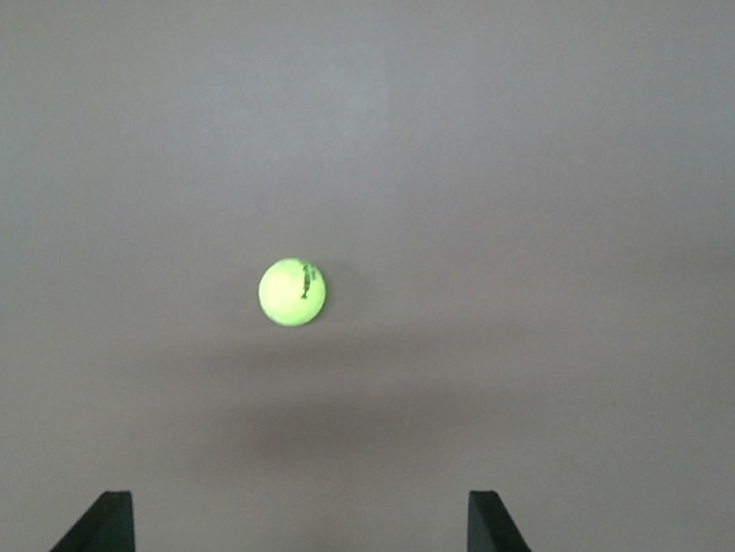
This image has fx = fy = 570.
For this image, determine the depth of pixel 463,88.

~22.7 in

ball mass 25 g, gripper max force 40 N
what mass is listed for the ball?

25 g

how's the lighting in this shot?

dim, with soft shadows

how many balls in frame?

just one

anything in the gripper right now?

no, it's empty

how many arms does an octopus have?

An octopus has eight arms.

